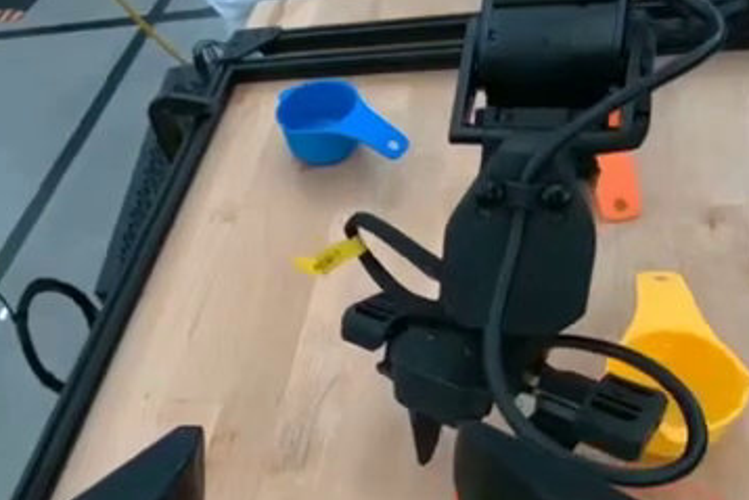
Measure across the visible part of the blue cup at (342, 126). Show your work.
Actual span ~ 7.4 cm
Edges: (338, 80), (345, 158)
Span in the image = sqrt((345 - 338)**2 + (158 - 80)**2) = 78 px
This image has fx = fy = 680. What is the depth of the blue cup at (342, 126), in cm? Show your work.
Distance from the camera = focal length * actual span / span in the image = 680 * 7.4 / 78 = 64.5 cm
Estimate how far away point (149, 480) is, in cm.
8.2
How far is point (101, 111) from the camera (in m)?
2.55
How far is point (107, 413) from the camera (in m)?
0.55
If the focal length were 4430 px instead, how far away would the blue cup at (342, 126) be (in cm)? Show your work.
Distance from the camera = focal length * actual span / span in the image = 4430 * 7.4 / 78 = 420.3 cm
